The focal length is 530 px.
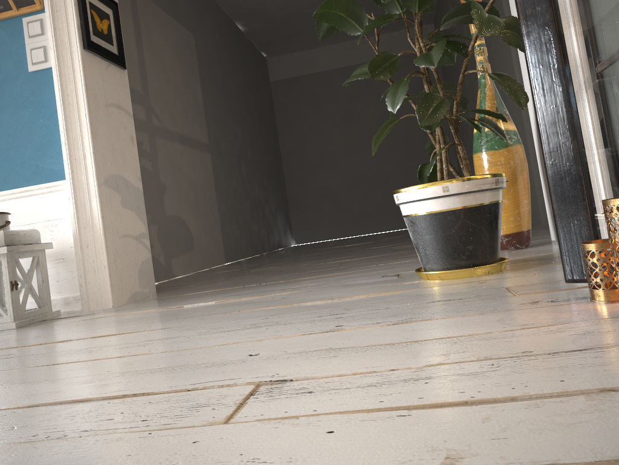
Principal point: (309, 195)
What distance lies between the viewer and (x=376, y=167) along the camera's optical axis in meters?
8.18

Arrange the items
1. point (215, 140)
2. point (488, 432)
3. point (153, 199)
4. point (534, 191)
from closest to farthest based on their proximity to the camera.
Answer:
1. point (488, 432)
2. point (534, 191)
3. point (153, 199)
4. point (215, 140)

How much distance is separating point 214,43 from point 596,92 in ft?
17.4

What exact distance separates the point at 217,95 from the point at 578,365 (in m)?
5.40

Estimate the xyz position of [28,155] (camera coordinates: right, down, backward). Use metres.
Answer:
(-1.31, -0.19, -2.48)

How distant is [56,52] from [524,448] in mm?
2511

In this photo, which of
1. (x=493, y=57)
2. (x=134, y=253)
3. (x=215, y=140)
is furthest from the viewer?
(x=215, y=140)

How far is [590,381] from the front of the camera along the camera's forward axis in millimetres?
592

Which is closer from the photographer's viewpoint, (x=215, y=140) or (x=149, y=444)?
(x=149, y=444)

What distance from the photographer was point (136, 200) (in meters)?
2.72

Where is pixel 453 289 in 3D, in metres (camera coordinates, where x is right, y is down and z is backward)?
(0.38, 0.25, -1.42)

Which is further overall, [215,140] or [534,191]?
[215,140]

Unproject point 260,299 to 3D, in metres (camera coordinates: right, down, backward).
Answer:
(-0.17, 0.36, -1.85)

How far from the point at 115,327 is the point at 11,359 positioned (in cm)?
33

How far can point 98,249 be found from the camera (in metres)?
2.37

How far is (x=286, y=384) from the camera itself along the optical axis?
0.77 metres

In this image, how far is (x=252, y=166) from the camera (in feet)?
21.9

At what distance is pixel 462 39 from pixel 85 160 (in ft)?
14.4

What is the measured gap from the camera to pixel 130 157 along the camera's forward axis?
107 inches

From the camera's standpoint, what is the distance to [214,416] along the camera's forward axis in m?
0.67

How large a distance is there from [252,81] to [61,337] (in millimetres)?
6116

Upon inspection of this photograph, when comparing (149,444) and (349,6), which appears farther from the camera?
(349,6)

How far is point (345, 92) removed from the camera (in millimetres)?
8305
